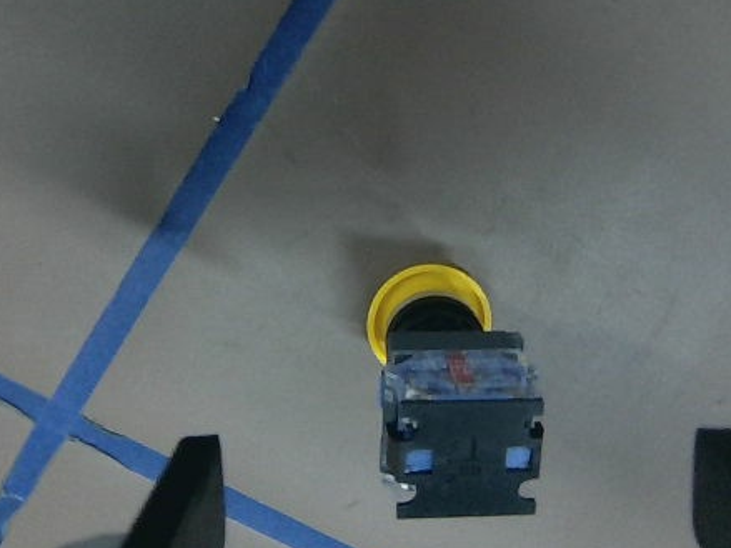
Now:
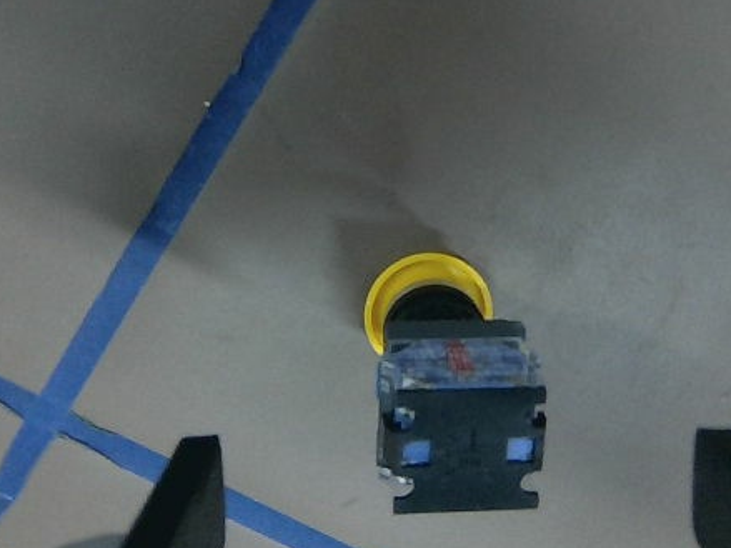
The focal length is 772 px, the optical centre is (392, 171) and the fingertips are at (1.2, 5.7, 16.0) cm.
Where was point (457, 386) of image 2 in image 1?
[458, 397]
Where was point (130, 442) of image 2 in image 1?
[139, 445]
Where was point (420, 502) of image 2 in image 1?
[422, 507]
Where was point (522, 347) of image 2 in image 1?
[520, 359]
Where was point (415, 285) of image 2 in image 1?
[417, 296]
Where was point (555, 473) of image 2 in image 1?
[552, 479]
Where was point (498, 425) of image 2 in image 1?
[498, 435]
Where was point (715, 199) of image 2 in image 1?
[708, 213]
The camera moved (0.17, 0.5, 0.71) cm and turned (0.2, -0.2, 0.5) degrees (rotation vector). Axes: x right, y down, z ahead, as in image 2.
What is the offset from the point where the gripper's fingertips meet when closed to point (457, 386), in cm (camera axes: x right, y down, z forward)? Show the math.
Same point in image 1: (458, 397)
Lens distortion: small
With the camera's turn undone = (458, 397) rotated by (-0.2, 0.2, -0.5) degrees = (463, 399)
Shift in y = 399 - 386 = 13 px
Pixels from centre = 399 - 171 = 228 px
Depth = (focal length × move down - pixels from centre × move ahead) / shift = (772 × 0.5 - 228 × 0.71) / 13 = (386 - 161.88) / 13 = 224.12 / 13 = 17.2 cm
Right of the camera = (x - centre x) × depth / focal length = (457 - 392) × 17.2 / 772 = 1.4 cm
Down from the camera = (y - centre y) × depth / focal length = (386 - 171) × 17.2 / 772 = 4.8 cm
Offset = (right, down, depth) - fingertips = (1.4, 4.8, 17.2) - (1.2, 5.7, 16.0) = (0.2, -0.9, 1.2) cm
Is that point where the fingertips would close? maybe
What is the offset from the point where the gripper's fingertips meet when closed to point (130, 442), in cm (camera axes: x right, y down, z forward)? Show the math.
Same point in image 1: (139, 445)
Lens distortion: small, but there's too little parallax to triangulate reliably
Estimated depth ≈ 24.1 cm
Right of the camera = (x - centre x) × depth / focal length = (130 - 392) × 24.1 / 772 = -8.2 cm
Down from the camera = (y - centre y) × depth / focal length = (442 - 171) × 24.1 / 772 = 8.5 cm
Offset = (right, down, depth) - fingertips = (-8.2, 8.5, 24.1) - (1.2, 5.7, 16.0) = (-9.4, 2.8, 8.1) cm
Is that point where the fingertips would close? no
